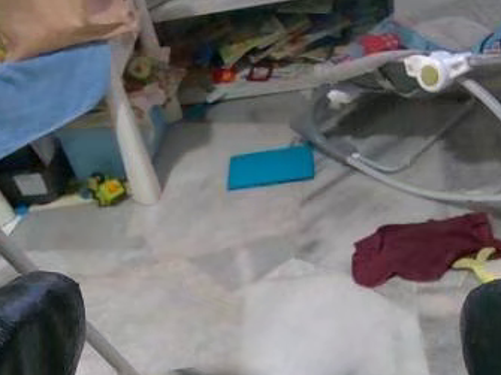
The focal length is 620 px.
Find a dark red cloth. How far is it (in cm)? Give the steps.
Location: (417, 253)
Edges: (353, 260), (499, 240)
Size in the image = sqrt((499 - 353)^2 + (260 - 240)^2) = 147 px
True size: about 26.2 cm
Depth = focal length * true size / size in the image = 620 * 26.2 / 147 = 110.5 cm
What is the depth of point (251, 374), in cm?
101.1
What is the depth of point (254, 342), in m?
1.060
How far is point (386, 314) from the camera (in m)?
1.048
